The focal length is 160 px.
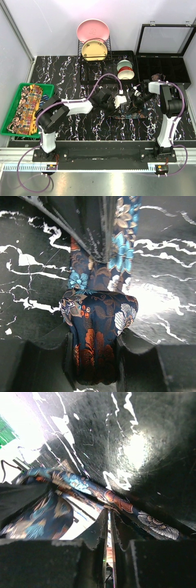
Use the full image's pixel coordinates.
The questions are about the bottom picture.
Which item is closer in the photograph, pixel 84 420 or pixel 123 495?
pixel 84 420

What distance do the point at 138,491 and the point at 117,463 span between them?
0.81 inches

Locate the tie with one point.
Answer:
(117, 500)

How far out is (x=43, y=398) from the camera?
80 millimetres

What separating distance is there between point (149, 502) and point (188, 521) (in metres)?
0.022

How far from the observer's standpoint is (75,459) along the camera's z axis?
117 millimetres

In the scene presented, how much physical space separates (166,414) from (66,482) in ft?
0.403

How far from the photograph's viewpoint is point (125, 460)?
7.0 centimetres

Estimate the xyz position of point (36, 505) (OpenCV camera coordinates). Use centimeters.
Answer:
(-5.8, 1.5, 15.8)

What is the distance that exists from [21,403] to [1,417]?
0.102 metres

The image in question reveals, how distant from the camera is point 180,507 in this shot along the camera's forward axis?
0.068 metres

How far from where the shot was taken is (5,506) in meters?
0.156

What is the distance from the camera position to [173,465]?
5.1 cm

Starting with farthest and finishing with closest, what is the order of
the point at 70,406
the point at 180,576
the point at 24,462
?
the point at 24,462 > the point at 70,406 > the point at 180,576

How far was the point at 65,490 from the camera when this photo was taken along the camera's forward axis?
162 millimetres

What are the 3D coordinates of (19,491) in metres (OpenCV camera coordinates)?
(-0.083, 0.002, 0.175)

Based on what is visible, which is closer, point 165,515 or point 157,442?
point 157,442

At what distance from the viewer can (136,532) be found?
91mm
